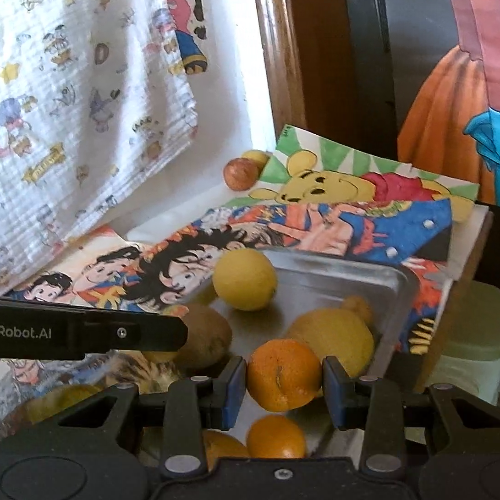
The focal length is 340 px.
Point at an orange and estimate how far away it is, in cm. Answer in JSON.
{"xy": [283, 368], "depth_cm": 13.5}
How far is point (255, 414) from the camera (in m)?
0.22
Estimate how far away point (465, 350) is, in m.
0.57
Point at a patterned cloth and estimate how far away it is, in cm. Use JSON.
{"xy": [52, 91], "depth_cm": 32.7}
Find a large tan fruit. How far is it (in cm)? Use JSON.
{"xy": [332, 331], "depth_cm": 20.3}
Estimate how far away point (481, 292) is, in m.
0.67
